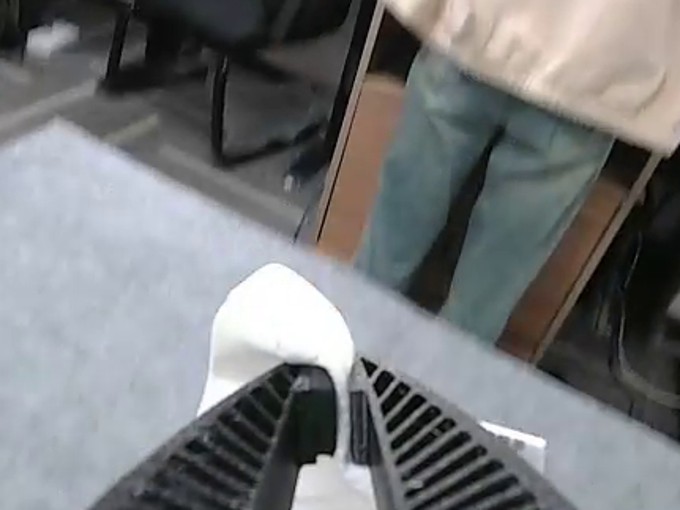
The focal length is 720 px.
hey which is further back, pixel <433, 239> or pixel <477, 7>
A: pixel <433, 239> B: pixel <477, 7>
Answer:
A
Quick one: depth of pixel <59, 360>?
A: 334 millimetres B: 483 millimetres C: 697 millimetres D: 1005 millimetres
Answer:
B
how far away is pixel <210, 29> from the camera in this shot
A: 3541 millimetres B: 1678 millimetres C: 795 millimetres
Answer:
B
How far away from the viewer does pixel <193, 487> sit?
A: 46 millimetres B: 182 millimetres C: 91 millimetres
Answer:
C
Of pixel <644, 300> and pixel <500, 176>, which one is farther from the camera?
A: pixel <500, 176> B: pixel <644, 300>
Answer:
B
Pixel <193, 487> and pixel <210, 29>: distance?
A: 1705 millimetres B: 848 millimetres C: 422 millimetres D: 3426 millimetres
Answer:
A
